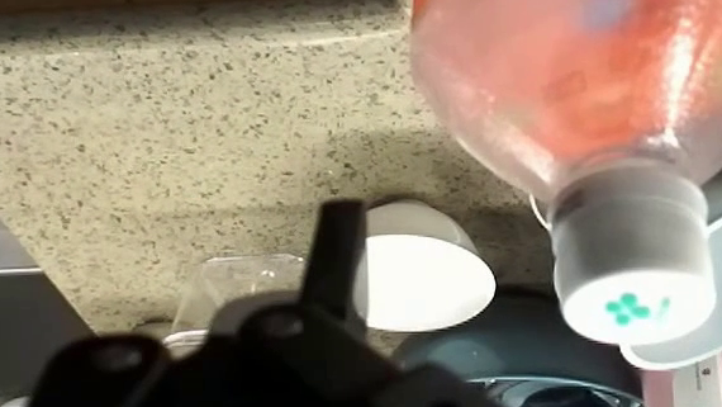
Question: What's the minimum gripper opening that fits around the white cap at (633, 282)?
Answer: 0.029 m.

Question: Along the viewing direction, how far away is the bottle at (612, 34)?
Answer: 0.191 m.

